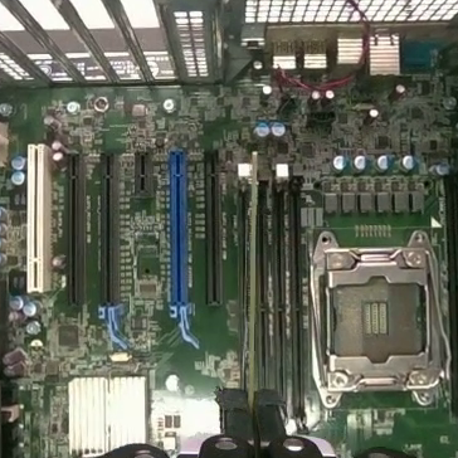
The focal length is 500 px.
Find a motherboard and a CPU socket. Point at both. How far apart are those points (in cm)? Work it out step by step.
Motherboard: pixel (374, 186), depth ≈ 29.9 cm
CPU socket: pixel (378, 331), depth ≈ 29.2 cm
Gap across the image ≈ 8.6 cm
Depth gap = 29.9 − 29.2 = 0.7 cm
Distance = √(gap across the image² + depth gap²) = √(8.6² + 0.7²) = 8.6 cm
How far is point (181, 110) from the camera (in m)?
0.30
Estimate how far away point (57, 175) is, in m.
0.30
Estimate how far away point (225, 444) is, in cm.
10.1
